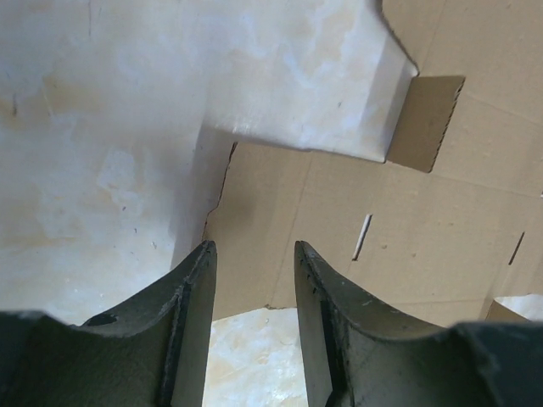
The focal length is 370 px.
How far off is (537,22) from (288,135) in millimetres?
182

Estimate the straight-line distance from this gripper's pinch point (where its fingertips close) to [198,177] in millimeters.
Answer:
42

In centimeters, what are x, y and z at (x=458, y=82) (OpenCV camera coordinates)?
(8.4, -5.5, 16.9)

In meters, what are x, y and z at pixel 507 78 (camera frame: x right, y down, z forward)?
(0.148, -0.079, 0.235)

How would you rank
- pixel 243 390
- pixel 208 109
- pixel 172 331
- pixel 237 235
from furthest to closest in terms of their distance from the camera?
pixel 243 390 → pixel 237 235 → pixel 208 109 → pixel 172 331

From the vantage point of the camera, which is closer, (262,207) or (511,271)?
(262,207)

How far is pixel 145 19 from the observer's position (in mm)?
131

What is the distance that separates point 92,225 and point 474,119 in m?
0.227

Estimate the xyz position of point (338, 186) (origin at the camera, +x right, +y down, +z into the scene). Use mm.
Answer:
(36, -9, 199)

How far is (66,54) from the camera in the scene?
0.123 metres

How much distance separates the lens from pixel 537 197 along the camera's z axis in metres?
0.300

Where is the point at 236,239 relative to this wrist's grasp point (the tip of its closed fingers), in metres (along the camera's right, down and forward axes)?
(-0.010, -0.002, 0.029)

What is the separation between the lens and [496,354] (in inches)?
1.26

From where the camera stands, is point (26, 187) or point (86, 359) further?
point (26, 187)

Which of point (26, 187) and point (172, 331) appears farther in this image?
point (26, 187)

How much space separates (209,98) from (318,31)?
0.059 m

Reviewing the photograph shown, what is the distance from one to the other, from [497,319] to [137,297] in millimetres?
336

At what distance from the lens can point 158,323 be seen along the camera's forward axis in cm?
6.8

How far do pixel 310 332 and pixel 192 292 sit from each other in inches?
1.41

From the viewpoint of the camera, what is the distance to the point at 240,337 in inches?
8.03

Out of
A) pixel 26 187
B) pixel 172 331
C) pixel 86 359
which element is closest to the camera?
pixel 86 359

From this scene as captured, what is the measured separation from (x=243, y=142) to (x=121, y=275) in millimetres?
81

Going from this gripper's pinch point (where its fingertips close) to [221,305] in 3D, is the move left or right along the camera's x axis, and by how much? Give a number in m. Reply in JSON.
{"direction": "left", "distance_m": 0.019}

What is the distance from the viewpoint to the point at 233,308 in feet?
0.629

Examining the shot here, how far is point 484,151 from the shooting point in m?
0.249

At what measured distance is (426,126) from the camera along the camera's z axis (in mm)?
184

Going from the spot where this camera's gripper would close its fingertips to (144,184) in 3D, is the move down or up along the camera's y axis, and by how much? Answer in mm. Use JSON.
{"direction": "up", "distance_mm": 27}
